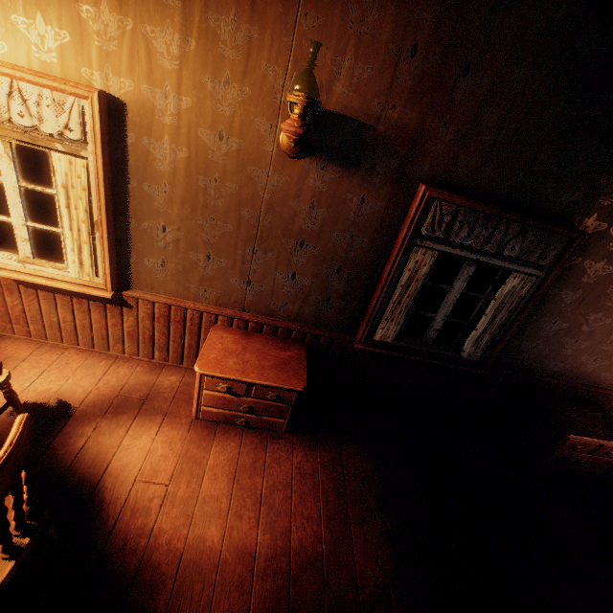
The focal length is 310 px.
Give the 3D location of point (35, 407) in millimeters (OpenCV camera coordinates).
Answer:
(-2336, 873, 2646)

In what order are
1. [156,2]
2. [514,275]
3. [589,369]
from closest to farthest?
[156,2]
[514,275]
[589,369]

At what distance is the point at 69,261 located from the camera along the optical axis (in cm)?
277

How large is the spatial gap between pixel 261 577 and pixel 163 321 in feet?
7.51

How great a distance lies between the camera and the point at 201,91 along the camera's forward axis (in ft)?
7.13

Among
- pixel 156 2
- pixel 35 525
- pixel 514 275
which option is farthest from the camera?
pixel 514 275

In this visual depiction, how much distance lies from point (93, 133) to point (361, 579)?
12.3ft

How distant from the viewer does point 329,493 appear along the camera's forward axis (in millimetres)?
2672

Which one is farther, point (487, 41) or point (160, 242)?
point (160, 242)

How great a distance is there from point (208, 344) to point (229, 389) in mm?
471

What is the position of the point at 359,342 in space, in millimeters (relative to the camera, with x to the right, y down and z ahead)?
(561, 379, 3232)

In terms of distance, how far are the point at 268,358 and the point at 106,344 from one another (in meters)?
1.79

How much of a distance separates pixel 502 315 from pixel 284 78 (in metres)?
2.90

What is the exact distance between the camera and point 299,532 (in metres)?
2.36

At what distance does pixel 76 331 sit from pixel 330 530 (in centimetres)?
307

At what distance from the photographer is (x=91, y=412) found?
2738 millimetres

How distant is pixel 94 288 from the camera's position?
286 centimetres

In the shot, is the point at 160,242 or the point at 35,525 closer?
the point at 35,525

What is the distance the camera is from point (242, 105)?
2.22m

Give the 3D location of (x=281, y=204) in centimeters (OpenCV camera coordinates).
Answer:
(-21, -86, 258)

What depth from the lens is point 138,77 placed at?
6.97 ft

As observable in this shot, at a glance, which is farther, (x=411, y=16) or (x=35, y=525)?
(x=411, y=16)

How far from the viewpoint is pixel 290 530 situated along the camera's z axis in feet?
7.73
